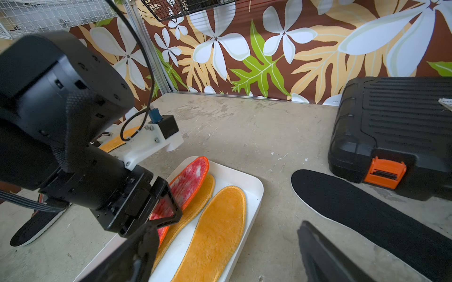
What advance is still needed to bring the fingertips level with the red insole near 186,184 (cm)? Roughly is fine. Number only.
16
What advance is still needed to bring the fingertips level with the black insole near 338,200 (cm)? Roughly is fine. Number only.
13
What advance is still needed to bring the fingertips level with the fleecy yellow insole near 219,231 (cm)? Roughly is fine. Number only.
11
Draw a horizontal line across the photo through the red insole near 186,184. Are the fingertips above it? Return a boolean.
false
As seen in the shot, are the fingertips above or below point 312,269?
above
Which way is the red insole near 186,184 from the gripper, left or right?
left
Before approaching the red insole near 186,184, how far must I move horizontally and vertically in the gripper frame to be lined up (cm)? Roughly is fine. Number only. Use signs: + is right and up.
-7, -11
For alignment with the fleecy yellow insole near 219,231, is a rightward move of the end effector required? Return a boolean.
false
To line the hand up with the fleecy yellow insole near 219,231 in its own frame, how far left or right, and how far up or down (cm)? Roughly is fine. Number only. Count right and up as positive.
-1, -15
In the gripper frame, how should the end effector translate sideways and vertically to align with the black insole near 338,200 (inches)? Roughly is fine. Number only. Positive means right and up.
7, -4
